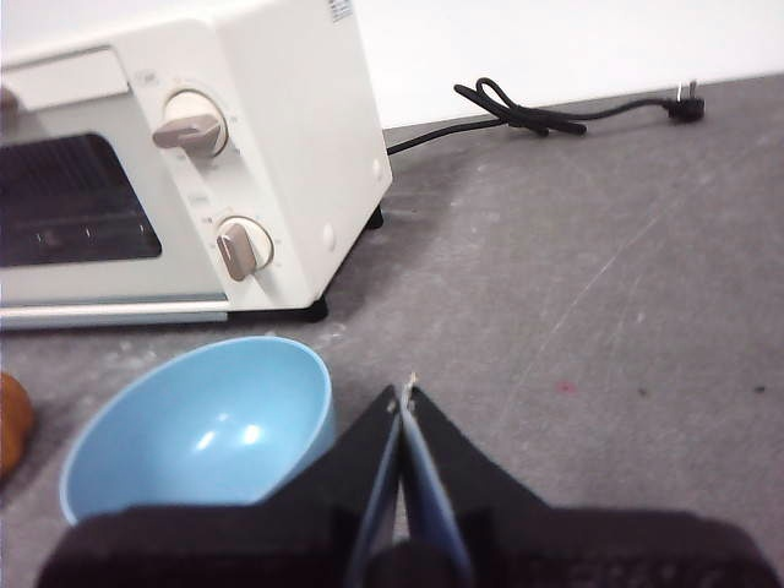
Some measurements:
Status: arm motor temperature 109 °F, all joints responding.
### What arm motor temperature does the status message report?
The arm motor temperature is 109 °F.

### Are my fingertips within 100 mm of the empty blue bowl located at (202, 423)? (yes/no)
no

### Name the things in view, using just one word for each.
Oven, knobs, cord, plug, bowl, gripper

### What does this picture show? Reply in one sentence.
A white toaster oven with two knobs and a black power cord sits on a grey surface, with a blue bowl and part of a brownish-orange object in front of it and a dark gripper at the bottom edge.

